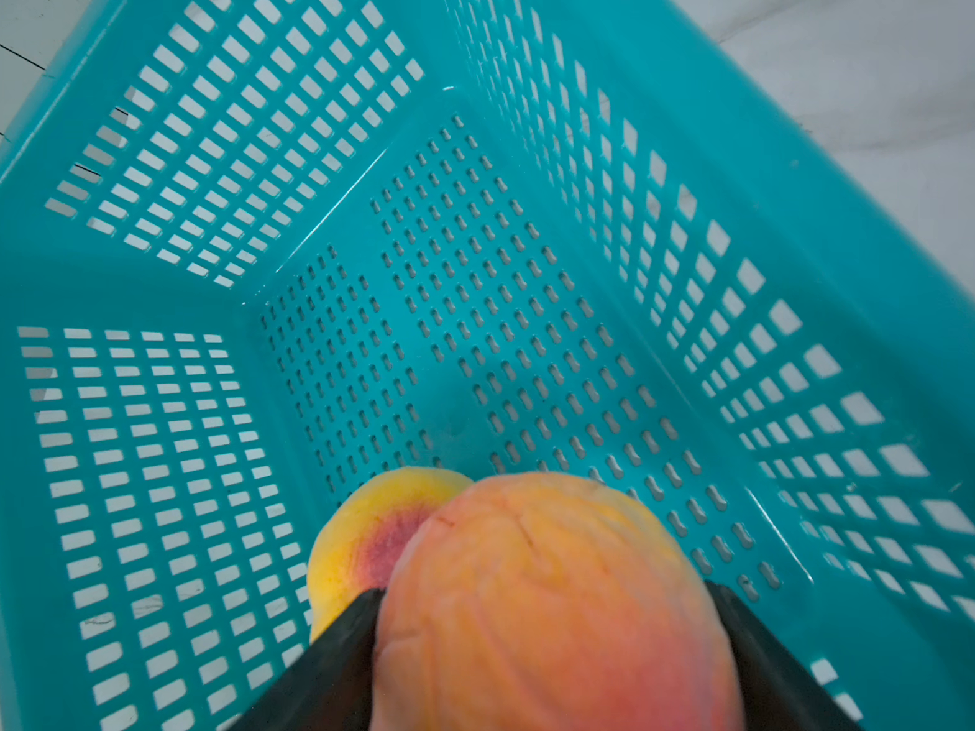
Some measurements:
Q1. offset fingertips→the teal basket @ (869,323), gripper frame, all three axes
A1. right: 5.2 cm, up: 6.4 cm, forward: 0.2 cm

